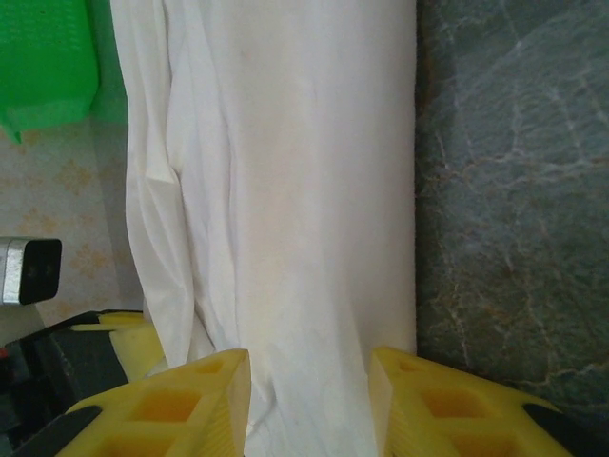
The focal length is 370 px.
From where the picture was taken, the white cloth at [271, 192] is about 4.6 inches away.
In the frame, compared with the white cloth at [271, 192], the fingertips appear lower.
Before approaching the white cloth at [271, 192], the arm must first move 0.5 inches left and 1.2 inches up.
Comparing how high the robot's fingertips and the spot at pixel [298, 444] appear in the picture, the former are higher.
